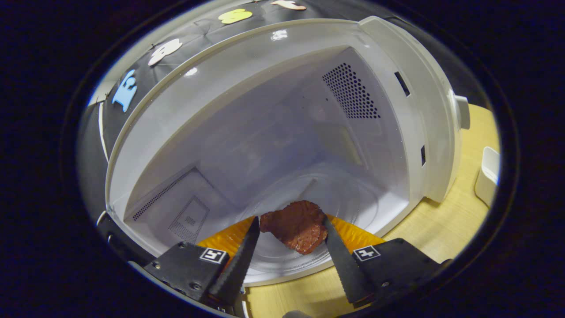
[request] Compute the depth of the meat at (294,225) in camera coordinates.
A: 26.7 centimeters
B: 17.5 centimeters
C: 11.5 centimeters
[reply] C
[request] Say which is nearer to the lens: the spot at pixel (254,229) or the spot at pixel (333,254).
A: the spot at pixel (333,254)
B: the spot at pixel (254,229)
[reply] A
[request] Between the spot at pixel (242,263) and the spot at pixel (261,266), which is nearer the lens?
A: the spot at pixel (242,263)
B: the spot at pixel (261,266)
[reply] A
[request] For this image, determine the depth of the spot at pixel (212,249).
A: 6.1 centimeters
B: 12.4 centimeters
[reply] A
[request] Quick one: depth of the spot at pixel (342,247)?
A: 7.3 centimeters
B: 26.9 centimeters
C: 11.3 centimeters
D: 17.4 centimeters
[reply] A
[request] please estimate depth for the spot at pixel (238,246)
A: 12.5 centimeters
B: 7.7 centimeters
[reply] B
